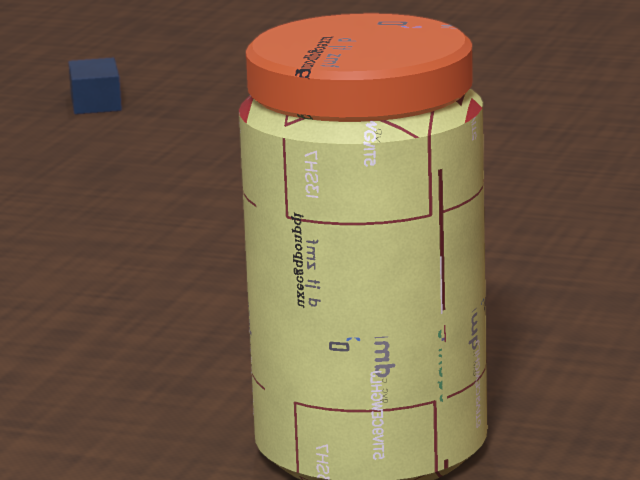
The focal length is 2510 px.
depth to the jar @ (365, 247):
72 centimetres.
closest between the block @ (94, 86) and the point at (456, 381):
The point at (456, 381).
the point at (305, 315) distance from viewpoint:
74 centimetres.
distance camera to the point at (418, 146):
72 centimetres.
